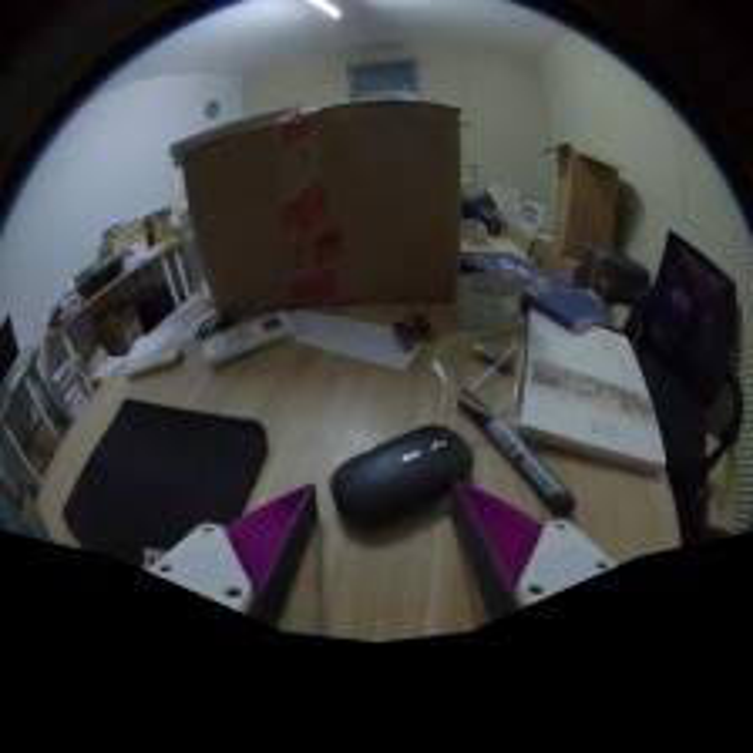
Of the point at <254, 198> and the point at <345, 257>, the point at <345, 257> is lower.
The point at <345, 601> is 0 cm above the table.
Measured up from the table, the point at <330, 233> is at 12 cm.
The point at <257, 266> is 8 cm above the table.
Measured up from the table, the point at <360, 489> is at 3 cm.
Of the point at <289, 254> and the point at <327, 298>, the point at <327, 298> is lower.
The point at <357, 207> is 15 cm above the table.
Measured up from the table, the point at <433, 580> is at 0 cm.
